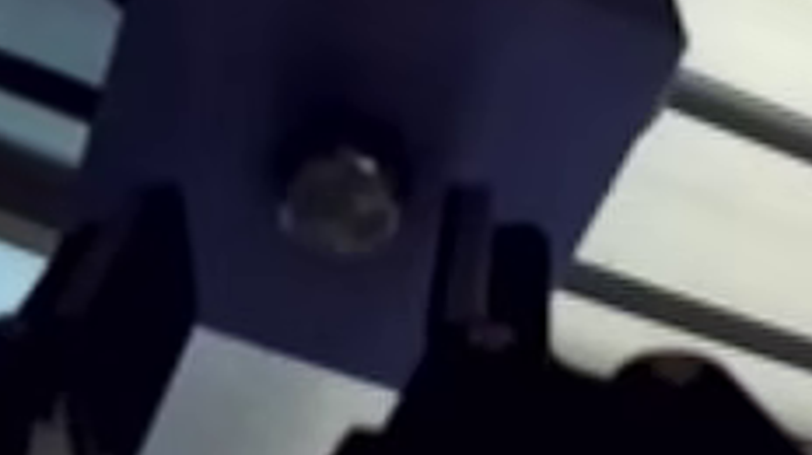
Q1. With the gripper opened to 3.9 cm, will the metal bolt at <341, 208> fit between the fingers? Write 1 for yes and 0 for no.
A1. 1

Q2. Compute the depth of the metal bolt at <341, 208> in camera coordinates. [cm] A rough figure will do.
A2. 19

